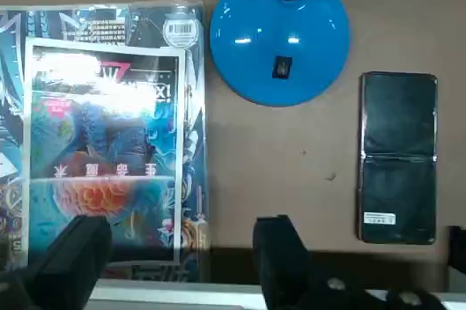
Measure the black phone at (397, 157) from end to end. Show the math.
Real size ≈ 16.7 cm
Edge pixels: (396, 243), (398, 73)
Size in pixels = √((398 − 396)² + (243 − 73)²) = 170 px
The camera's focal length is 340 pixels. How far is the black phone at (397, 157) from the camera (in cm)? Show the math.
Depth = focal length × real size ÷ size in pixels = 340 × 16.7 ÷ 170 = 33.4 cm
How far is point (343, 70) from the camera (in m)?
0.343
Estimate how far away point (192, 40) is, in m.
0.334
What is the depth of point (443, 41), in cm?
34.2
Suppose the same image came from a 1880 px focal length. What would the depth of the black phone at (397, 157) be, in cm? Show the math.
Depth = focal length × real size ÷ size in pixels = 1880 × 16.7 ÷ 170 = 184.7 cm
